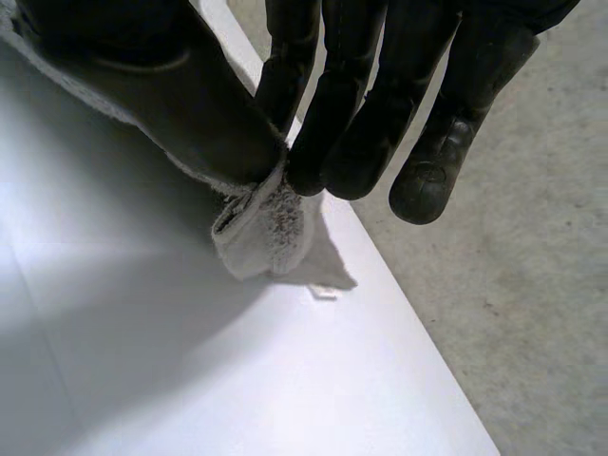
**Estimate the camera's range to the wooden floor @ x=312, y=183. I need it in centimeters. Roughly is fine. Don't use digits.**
No wooden floor visible

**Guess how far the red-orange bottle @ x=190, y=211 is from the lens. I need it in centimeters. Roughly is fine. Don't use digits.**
Not in the image

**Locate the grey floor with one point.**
x=533, y=266

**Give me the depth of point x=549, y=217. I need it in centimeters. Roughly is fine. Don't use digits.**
Fifty-four centimetres

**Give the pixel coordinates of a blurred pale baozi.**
Not in this picture

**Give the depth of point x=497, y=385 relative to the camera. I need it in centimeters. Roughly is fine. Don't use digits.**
Fifty-eight centimetres

